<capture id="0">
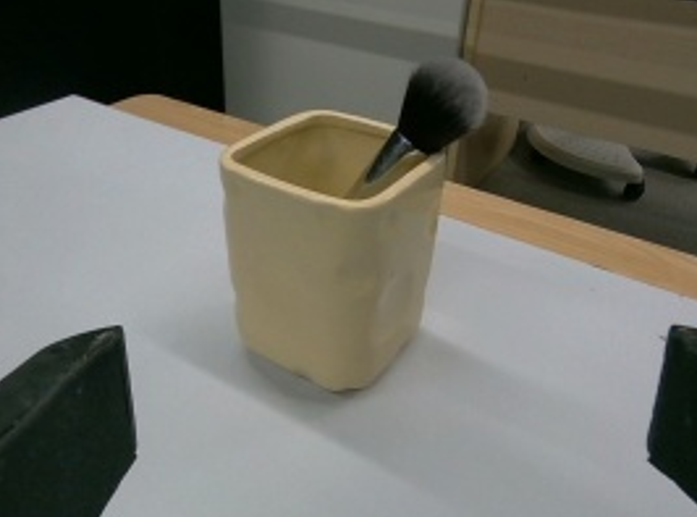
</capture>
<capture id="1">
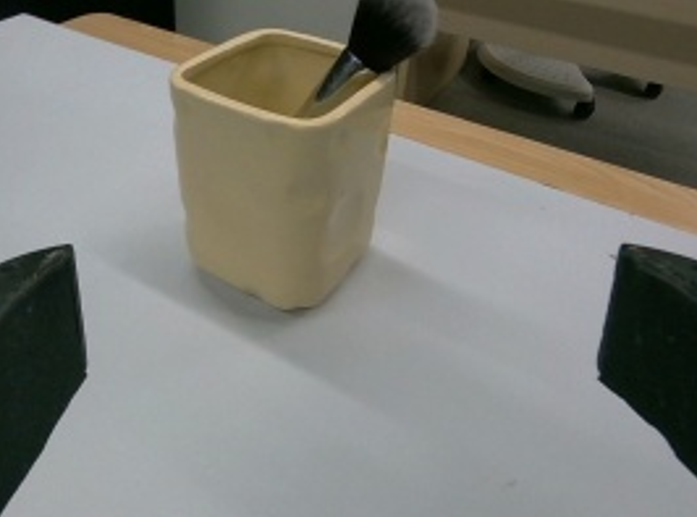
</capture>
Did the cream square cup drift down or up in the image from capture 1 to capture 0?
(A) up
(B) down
B
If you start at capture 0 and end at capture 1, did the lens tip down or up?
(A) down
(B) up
A
